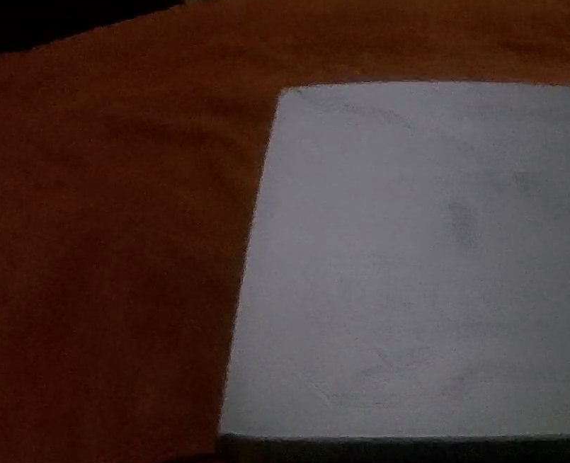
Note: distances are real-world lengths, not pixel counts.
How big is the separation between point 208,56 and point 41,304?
0.397m

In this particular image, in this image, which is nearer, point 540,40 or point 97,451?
point 97,451

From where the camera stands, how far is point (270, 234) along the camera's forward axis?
265 millimetres

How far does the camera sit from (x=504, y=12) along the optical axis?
64.9 centimetres

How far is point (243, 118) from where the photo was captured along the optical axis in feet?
1.898

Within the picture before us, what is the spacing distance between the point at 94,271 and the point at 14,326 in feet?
0.313

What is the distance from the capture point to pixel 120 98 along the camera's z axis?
67.2 centimetres

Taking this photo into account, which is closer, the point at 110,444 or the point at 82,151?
the point at 110,444

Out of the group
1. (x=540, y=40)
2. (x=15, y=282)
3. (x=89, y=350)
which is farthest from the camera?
(x=540, y=40)

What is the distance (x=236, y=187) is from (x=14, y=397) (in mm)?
280

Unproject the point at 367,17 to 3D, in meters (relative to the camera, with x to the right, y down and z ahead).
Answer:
(0.103, -0.303, 0.690)

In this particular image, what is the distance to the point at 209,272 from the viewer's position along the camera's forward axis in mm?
445

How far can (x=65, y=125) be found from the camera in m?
0.662

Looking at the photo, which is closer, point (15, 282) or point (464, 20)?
point (15, 282)

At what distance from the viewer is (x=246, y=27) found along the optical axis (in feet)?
2.391

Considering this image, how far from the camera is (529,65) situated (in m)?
0.561

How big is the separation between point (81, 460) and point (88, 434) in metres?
0.022

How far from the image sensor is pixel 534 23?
24.46 inches

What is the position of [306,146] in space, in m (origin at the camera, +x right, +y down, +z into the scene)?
(0.012, -0.050, 0.305)

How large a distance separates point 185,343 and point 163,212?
15.4 cm

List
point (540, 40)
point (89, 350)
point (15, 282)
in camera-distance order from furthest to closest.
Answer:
point (540, 40)
point (15, 282)
point (89, 350)

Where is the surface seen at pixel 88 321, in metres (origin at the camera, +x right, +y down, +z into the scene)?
(-0.174, 0.072, 0.439)

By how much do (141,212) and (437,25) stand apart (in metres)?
0.444
